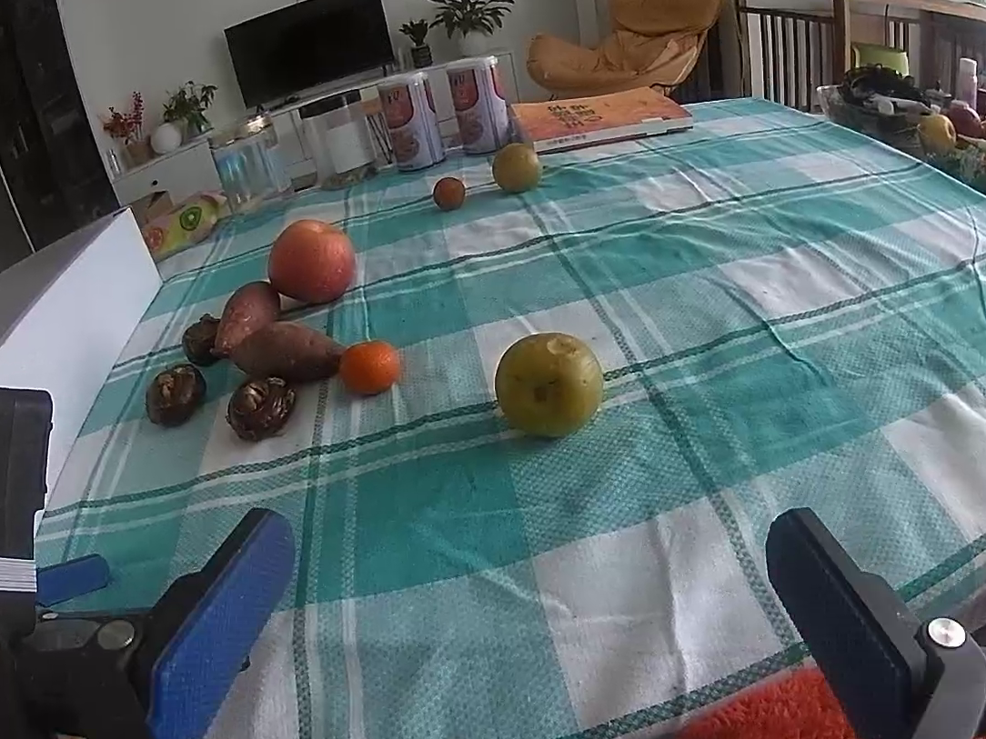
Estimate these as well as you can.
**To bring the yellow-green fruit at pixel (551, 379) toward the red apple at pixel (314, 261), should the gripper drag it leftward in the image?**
yes

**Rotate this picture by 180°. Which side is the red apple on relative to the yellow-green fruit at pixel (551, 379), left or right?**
right

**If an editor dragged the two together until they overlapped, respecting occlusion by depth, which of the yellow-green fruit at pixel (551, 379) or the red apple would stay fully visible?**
the yellow-green fruit

